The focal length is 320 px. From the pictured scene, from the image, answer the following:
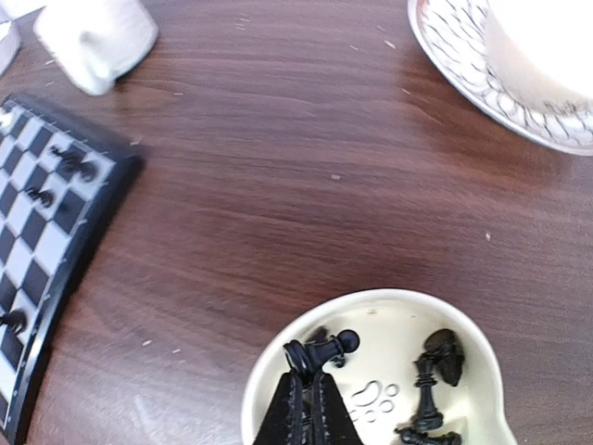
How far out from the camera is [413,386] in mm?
146

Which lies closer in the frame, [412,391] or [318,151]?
[412,391]

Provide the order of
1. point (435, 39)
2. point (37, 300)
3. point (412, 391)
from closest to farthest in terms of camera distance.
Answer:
1. point (412, 391)
2. point (37, 300)
3. point (435, 39)

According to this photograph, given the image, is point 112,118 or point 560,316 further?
point 112,118

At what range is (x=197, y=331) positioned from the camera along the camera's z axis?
0.18 m

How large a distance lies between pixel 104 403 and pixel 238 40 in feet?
1.02

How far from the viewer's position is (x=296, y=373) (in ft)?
0.29

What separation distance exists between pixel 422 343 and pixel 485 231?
0.277ft

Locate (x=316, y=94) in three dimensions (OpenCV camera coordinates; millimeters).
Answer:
(11, -93, 220)

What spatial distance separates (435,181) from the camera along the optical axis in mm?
192

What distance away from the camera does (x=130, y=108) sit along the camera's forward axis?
9.23 inches

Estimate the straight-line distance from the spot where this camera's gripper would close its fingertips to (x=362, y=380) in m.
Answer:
0.07

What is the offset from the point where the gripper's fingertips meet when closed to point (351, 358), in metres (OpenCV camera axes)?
(0.025, 0.019, 0.063)

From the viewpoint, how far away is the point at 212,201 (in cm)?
20.0

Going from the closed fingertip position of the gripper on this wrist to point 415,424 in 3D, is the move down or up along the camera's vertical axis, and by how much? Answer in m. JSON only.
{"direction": "down", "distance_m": 0.052}

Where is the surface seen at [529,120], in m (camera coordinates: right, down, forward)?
(0.175, -0.075, 0.188)

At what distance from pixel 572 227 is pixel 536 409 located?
0.13 meters

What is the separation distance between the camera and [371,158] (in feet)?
0.66

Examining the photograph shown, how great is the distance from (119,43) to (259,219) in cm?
21.0

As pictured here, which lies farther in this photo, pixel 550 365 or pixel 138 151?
pixel 138 151

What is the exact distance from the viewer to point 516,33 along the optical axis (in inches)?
5.53

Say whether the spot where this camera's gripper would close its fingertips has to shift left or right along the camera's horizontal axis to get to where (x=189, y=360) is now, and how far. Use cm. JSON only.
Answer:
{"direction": "left", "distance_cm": 7.0}

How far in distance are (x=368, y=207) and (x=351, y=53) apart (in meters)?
0.14

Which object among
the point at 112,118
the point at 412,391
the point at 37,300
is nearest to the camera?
the point at 412,391

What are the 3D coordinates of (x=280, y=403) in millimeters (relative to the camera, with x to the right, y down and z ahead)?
(-5, 48, 72)

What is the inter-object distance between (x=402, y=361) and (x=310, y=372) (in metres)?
0.09

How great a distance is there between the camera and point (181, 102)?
0.753 ft
